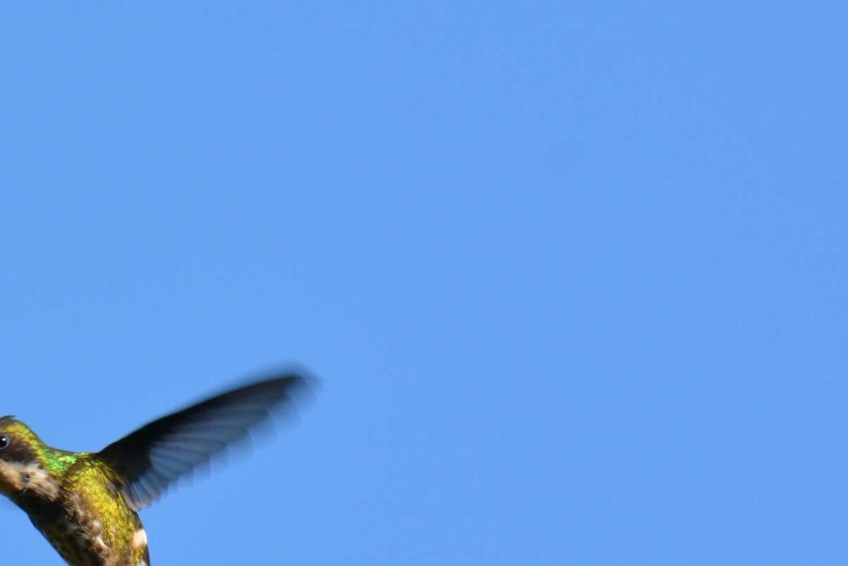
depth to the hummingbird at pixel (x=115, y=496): 531 mm
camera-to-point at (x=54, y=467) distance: 514 mm
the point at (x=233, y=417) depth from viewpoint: 505 mm
